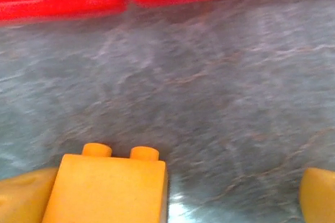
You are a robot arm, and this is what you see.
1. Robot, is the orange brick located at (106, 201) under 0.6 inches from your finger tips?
no
